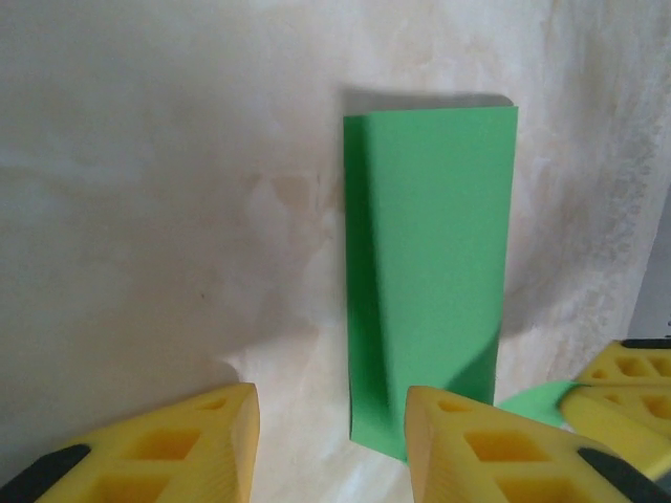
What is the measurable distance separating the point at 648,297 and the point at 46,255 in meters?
0.749

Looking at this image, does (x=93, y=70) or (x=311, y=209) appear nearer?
(x=93, y=70)

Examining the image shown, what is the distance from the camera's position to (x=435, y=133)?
0.115m

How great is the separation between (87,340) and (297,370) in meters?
0.052

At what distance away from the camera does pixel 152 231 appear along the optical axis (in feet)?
0.236

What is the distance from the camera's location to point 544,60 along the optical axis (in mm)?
171

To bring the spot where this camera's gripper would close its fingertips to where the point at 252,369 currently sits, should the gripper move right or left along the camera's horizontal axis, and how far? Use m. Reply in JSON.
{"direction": "left", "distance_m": 0.018}

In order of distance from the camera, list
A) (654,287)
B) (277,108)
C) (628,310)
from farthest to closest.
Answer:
1. (654,287)
2. (628,310)
3. (277,108)

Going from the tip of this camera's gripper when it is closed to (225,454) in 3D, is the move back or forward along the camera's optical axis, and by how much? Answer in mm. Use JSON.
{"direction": "back", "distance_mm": 25}

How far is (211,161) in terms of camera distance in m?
0.077

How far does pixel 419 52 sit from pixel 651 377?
0.508ft

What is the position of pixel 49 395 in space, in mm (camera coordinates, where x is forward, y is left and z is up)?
(66, 45, -23)

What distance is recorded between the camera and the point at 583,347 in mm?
366

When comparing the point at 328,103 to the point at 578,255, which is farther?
the point at 578,255

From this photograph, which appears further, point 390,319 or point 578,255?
point 578,255

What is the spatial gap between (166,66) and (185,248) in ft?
0.103

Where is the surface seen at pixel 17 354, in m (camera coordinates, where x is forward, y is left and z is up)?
(0.061, 0.047, -0.015)

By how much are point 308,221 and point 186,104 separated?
38mm

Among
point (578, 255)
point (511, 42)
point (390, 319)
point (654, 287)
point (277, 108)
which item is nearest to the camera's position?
point (277, 108)

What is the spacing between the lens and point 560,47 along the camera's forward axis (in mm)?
180

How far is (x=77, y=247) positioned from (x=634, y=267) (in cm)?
57.2

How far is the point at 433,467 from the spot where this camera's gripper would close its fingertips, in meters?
0.028

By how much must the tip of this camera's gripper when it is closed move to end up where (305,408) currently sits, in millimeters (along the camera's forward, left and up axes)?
(18, 7, -7)

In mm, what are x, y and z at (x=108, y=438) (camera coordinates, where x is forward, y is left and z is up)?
(67, 36, -30)

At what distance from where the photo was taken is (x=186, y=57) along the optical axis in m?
0.069

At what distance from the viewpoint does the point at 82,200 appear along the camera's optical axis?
0.207 feet

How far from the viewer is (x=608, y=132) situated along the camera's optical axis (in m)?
0.268
